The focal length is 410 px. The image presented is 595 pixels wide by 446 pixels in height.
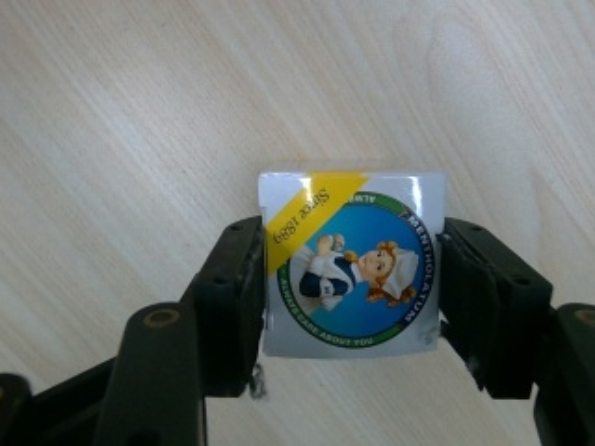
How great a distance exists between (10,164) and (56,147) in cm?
1.8

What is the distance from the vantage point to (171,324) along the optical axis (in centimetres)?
6.7

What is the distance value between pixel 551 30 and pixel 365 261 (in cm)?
12.4

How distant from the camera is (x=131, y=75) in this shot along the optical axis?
0.146 meters

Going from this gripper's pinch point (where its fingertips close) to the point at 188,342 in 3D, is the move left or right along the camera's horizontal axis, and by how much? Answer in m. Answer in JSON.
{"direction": "left", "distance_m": 0.030}

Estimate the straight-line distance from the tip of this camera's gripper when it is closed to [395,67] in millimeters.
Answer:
75

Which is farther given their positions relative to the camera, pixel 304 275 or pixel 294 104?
pixel 294 104

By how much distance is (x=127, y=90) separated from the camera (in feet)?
0.484

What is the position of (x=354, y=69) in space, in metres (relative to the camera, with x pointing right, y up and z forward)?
(0.021, 0.056, 0.146)

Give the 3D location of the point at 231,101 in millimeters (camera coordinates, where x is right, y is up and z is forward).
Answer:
(-24, 44, 148)

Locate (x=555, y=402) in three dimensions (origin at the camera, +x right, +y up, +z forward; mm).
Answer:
(41, -29, 62)

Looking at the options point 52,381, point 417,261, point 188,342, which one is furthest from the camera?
point 52,381

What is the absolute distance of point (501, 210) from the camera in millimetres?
157

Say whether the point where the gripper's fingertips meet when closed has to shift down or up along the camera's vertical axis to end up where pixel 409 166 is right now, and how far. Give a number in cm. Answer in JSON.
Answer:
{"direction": "up", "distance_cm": 2.8}

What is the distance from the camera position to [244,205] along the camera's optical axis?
0.513 feet

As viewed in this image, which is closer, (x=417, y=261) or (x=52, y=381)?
(x=417, y=261)

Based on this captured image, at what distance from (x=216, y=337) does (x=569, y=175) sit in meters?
0.152

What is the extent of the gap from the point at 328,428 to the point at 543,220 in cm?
12.7

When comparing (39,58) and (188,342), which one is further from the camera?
(39,58)

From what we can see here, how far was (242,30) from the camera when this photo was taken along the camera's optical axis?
14.3 centimetres

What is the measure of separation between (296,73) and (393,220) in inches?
3.22

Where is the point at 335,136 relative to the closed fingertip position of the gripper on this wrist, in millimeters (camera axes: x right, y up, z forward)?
(1, 39, 39)

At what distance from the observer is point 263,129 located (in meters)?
0.150

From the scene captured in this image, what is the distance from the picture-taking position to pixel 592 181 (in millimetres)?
155

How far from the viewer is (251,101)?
0.487 ft

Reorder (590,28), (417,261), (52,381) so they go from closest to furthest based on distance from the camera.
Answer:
(417,261), (590,28), (52,381)

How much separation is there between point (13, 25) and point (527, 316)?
0.178 m
